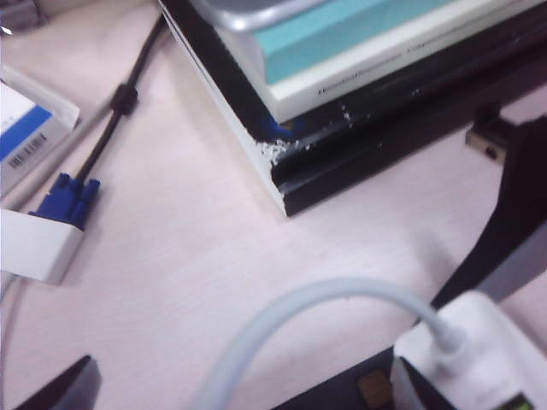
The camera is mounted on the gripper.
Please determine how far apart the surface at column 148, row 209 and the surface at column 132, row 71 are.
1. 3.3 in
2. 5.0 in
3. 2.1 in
2.
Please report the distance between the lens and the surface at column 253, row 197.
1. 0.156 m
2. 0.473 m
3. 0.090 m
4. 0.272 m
4.
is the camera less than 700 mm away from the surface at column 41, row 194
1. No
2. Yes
2.
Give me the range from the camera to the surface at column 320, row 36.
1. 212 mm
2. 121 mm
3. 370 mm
1.
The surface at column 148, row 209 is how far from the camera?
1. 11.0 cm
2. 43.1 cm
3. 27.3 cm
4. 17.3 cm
3.
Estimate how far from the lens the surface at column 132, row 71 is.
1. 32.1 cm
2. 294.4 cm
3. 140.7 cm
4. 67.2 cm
1.
